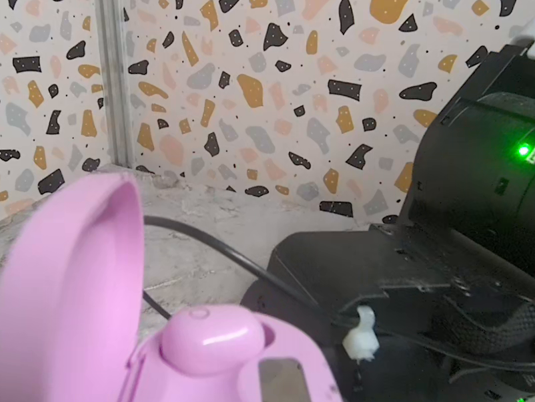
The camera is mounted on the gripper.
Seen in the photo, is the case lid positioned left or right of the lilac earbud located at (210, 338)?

Left

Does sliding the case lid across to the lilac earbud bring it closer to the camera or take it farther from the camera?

Farther

